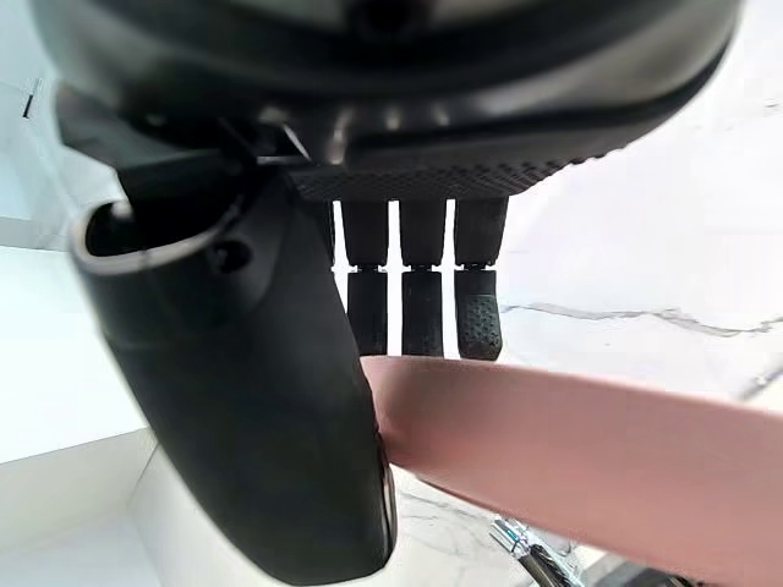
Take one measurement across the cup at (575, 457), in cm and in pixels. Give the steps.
Actual span ≈ 2.8 cm
Endpoints: (561, 535), (590, 380)
Apparent span = √((590 - 561)² + (535 - 380)²) = 158 px
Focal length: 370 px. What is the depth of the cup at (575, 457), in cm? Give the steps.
Distance from the camera = focal length × actual span / apparent span = 370 × 2.8 / 158 = 6.6 cm
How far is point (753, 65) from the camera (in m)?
0.407
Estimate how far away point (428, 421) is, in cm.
8.3
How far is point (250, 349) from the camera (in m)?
0.051
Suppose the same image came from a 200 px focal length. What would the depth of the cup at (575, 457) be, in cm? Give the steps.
Distance from the camera = focal length × actual span / apparent span = 200 × 2.8 / 158 = 3.5 cm
